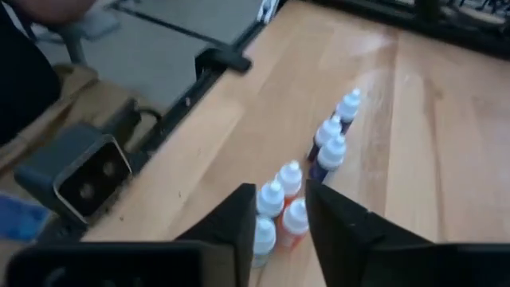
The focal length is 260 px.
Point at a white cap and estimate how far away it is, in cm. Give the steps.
Location: (289, 175)
Endpoints: (284, 165), (298, 191)
Span in pixels = sqrt((298 - 284)^2 + (191 - 165)^2) = 30 px
Actual span: about 1.8 cm
Distance from the camera = focal length * actual span / span in pixels = 260 * 1.8 / 30 = 15.6 cm
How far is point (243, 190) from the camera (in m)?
0.091
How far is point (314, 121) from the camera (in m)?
0.251
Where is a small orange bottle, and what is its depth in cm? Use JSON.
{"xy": [292, 220], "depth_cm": 14.8}
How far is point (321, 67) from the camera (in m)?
0.312
